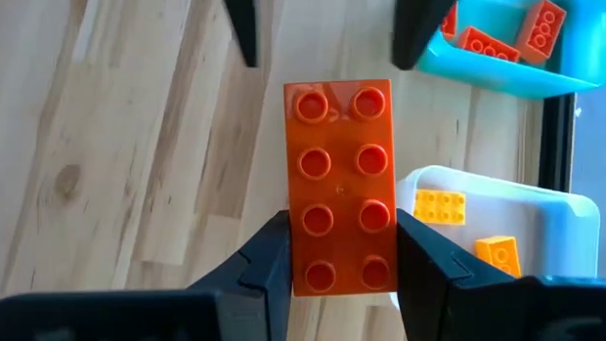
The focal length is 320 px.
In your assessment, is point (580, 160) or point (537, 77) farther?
point (580, 160)

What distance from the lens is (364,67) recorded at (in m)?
0.333

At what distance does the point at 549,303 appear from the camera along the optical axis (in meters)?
0.038

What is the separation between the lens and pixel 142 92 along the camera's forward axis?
29.4 cm

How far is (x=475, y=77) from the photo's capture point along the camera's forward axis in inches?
13.14

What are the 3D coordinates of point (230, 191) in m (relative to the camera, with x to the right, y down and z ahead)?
(-0.068, 0.020, 0.300)

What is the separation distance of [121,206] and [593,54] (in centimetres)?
48.7

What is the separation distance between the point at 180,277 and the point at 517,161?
375mm

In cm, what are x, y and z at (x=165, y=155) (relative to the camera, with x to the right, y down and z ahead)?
(-12.6, -1.3, 29.3)

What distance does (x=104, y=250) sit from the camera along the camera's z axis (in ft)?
0.910

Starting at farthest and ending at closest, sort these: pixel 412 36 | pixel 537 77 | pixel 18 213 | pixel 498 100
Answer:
pixel 498 100
pixel 537 77
pixel 18 213
pixel 412 36

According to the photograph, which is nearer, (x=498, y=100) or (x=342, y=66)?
(x=342, y=66)

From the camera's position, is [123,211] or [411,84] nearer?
[123,211]

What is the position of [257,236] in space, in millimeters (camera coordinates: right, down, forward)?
(-12, 18, 85)

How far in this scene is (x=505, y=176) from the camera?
34.9 centimetres

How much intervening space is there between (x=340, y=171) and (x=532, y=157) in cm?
36.7

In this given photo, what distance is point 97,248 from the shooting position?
0.908 ft

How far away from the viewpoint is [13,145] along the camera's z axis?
0.273m

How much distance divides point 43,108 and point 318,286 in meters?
0.311

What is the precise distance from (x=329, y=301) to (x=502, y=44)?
12.84 inches

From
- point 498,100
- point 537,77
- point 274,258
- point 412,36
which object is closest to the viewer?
point 274,258

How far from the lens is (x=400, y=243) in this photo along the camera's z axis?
0.087 metres

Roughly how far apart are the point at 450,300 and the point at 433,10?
7.7cm
